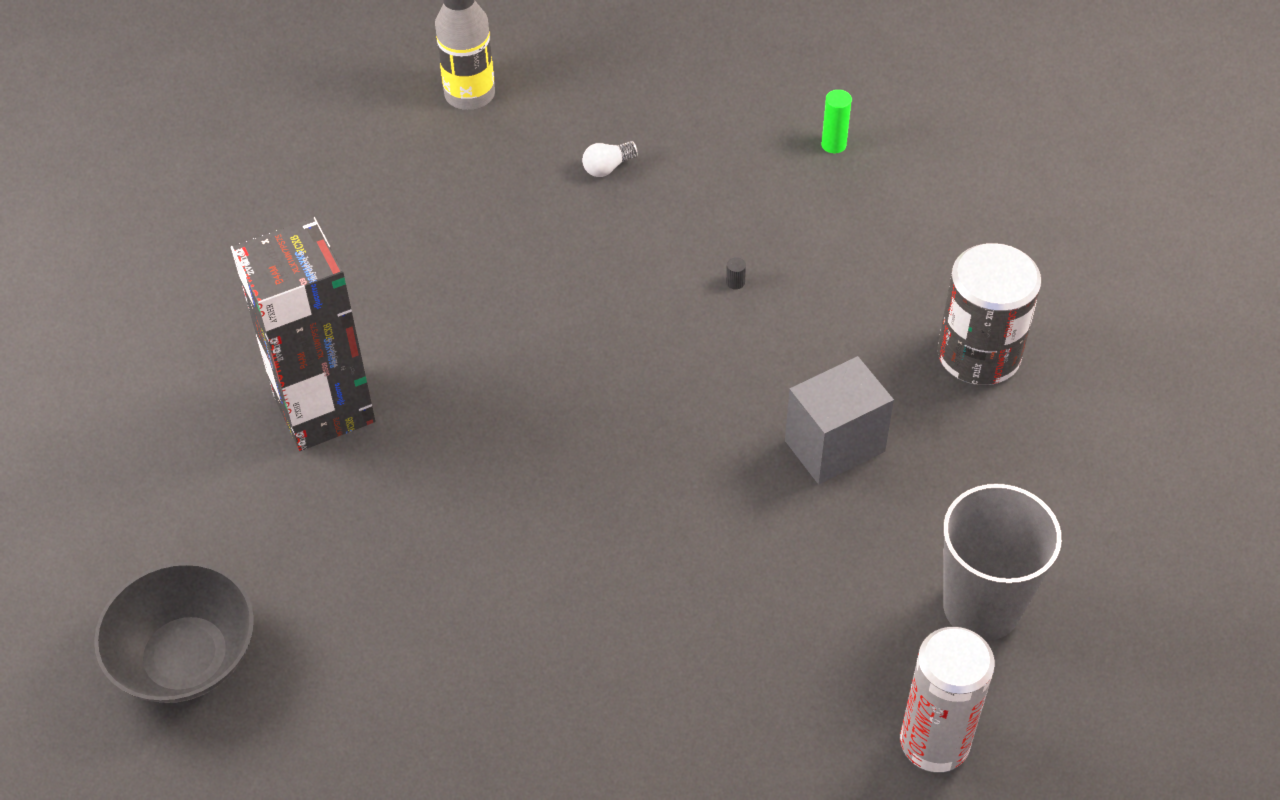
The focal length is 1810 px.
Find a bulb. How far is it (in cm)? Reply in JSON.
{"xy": [607, 157], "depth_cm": 171.8}
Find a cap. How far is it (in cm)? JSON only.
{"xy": [735, 273], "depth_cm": 163.6}
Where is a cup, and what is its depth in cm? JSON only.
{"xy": [997, 549], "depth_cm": 143.8}
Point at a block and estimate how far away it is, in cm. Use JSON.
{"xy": [838, 419], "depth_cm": 147.3}
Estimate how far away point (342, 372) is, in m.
1.498
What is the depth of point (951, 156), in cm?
175.2
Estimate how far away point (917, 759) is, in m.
1.356
